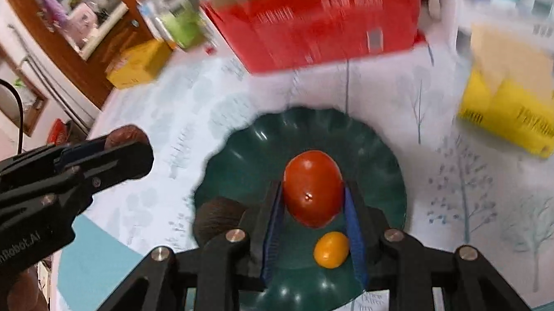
**What's the z-distance of the large red tomato from the camera? Roughly is fine. Spell it out.**
Eleven centimetres

**open gripper how much for the large red tomato? Roughly is fine. Spell it out.**
Three centimetres

**How far does the dark green plate lie from the point of view of this shot? Roughly is fine. Spell it out.**
Thirty-one centimetres

